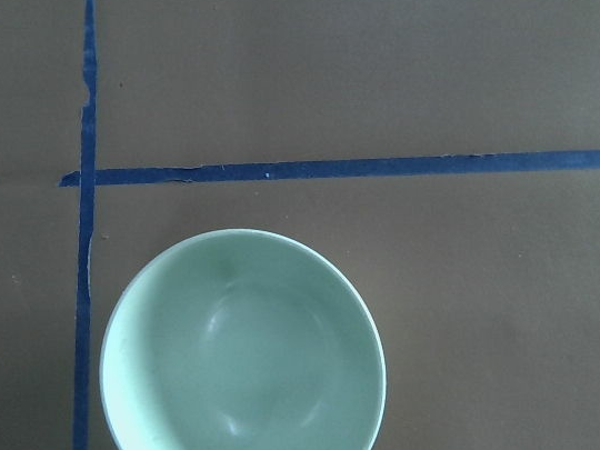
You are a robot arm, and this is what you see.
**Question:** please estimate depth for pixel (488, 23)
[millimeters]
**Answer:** 293 millimeters.

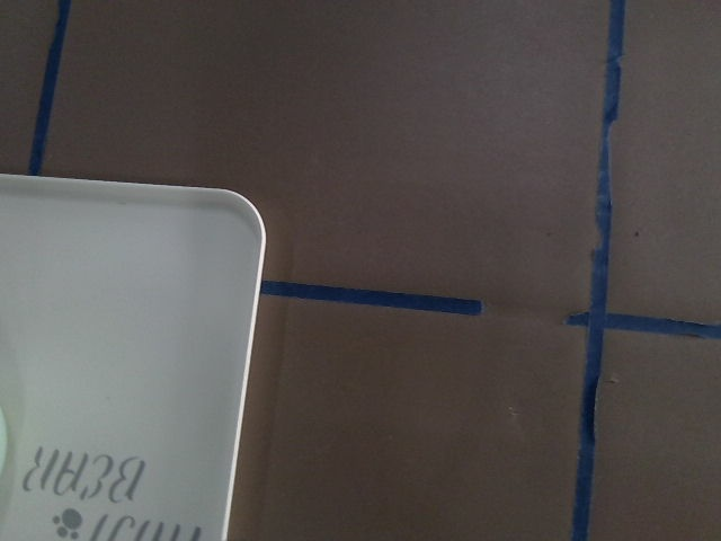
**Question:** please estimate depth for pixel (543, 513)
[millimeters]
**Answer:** 323 millimeters.

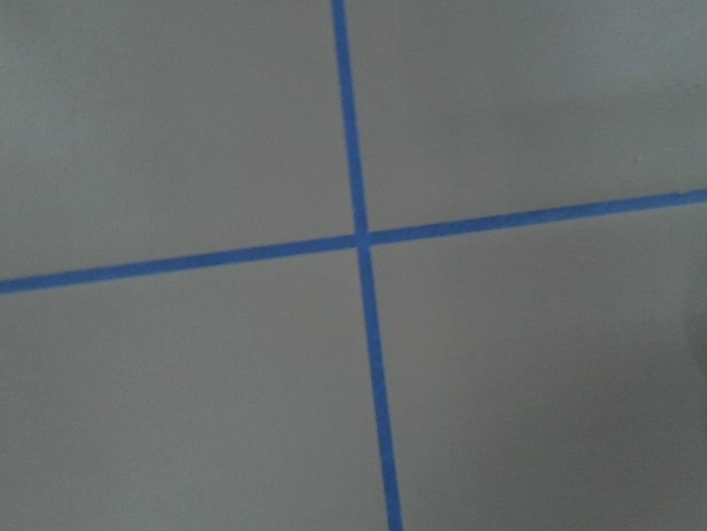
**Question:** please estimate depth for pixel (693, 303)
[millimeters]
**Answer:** 378 millimeters.

